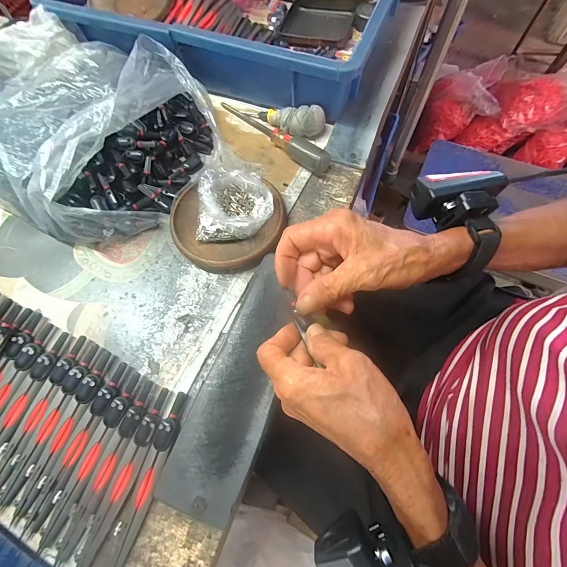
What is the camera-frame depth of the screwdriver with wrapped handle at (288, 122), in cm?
37.2
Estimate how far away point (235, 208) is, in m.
0.29
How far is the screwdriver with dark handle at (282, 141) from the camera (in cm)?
35.5
